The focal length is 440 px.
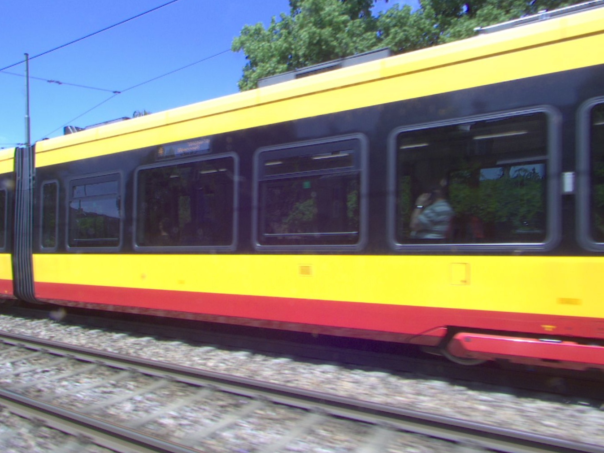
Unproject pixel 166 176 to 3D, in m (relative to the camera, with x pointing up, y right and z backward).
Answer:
(0.74, -2.11, -6.77)

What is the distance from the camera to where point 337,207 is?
7085mm

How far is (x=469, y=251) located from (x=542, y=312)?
2.66ft

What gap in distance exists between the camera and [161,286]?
21.3 ft

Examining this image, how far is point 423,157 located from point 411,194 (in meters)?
0.38

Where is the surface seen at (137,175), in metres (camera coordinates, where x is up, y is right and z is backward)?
(0.77, -2.57, -6.79)

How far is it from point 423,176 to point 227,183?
4.99 m

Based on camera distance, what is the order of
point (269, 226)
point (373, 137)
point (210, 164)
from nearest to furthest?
point (373, 137) → point (269, 226) → point (210, 164)

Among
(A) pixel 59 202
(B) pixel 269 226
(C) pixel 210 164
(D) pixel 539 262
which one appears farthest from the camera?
(A) pixel 59 202

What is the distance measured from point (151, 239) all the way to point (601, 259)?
213 inches

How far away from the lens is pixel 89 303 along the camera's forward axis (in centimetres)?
738

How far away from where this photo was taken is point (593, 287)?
394 centimetres

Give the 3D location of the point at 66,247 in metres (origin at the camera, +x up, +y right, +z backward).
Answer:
(-0.36, -4.21, -7.64)

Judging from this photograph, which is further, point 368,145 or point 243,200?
point 243,200

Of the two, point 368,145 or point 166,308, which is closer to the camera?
point 368,145

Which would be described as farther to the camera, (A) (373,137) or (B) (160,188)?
(B) (160,188)

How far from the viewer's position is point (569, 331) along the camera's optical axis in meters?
3.99

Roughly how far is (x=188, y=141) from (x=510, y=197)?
427 cm

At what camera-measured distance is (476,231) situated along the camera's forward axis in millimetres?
4523

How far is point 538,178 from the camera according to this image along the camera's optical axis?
4.06 m

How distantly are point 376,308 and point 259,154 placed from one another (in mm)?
2367

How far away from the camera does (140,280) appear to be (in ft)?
22.0

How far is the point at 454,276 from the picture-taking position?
4.48 metres
